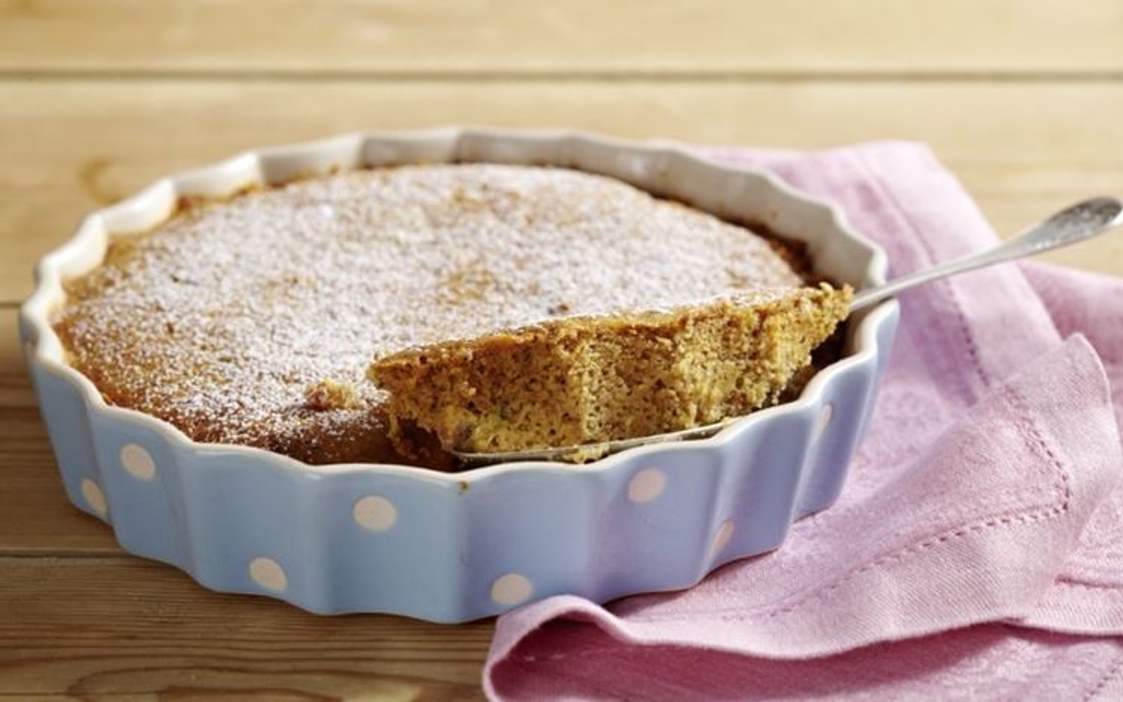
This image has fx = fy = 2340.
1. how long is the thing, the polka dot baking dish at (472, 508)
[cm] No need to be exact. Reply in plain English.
The real-world length of the polka dot baking dish at (472, 508) comes to approximately 23 centimetres.
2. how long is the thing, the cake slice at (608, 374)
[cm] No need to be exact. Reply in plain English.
The real-world length of the cake slice at (608, 374) comes to approximately 13 centimetres.
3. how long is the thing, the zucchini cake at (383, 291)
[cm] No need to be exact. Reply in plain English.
The real-world length of the zucchini cake at (383, 291) comes to approximately 24 centimetres.
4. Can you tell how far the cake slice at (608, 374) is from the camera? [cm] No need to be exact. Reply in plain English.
The depth of the cake slice at (608, 374) is 67 centimetres.
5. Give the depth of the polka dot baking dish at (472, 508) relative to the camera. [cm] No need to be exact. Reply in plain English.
From where the picture was taken, the polka dot baking dish at (472, 508) is about 64 centimetres away.
